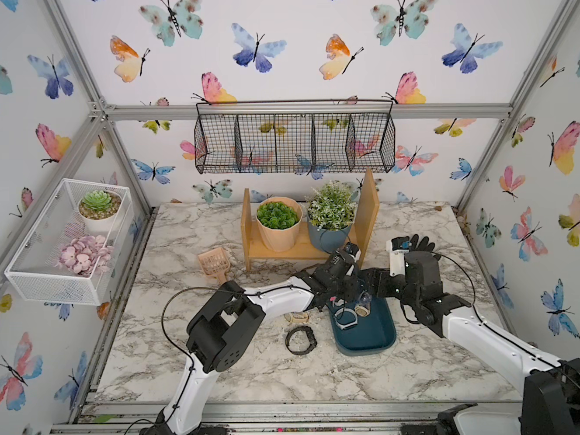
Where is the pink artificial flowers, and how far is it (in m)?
(86, 255), 0.635 m
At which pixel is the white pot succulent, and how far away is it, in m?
(97, 210), 0.726 m
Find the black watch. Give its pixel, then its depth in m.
(313, 344), 0.871 m
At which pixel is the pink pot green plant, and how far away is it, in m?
(278, 218), 0.932 m
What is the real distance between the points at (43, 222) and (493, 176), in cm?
125.6
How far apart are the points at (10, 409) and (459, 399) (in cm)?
100.1
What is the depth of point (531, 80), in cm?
86.8
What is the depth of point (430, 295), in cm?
67.4
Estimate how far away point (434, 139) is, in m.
1.041
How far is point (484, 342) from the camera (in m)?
0.529
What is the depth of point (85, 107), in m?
0.910
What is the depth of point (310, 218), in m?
0.937
